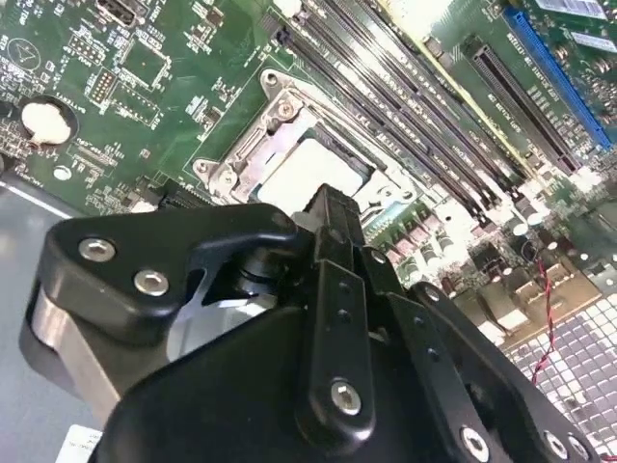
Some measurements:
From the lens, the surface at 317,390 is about 0.063 m away.
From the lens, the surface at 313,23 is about 0.155 m away.
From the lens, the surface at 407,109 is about 0.180 m away.
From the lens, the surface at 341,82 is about 0.172 m away.
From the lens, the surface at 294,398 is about 0.066 m away.
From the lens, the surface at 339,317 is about 0.084 m away.
